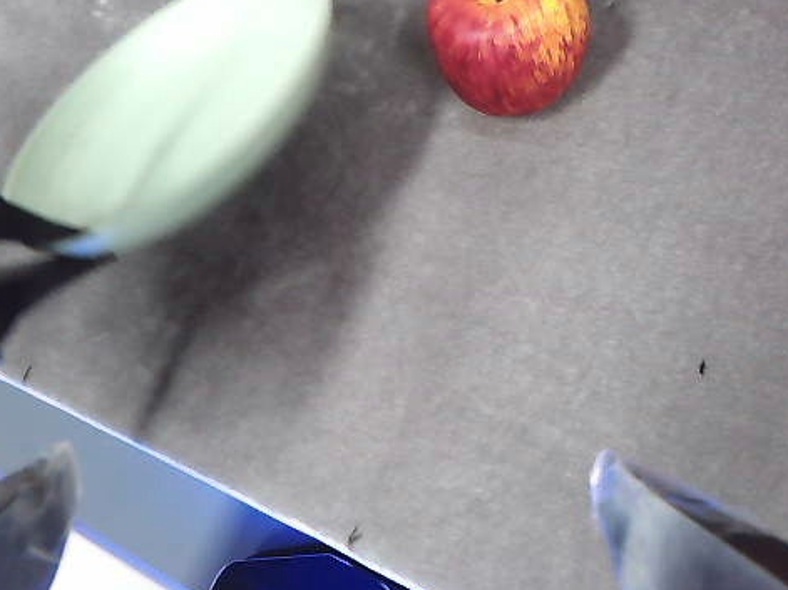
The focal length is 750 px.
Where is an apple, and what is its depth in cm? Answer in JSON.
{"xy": [507, 4], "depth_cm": 32.4}
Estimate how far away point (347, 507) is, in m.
0.340
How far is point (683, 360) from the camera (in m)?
0.310
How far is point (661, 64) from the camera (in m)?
0.358
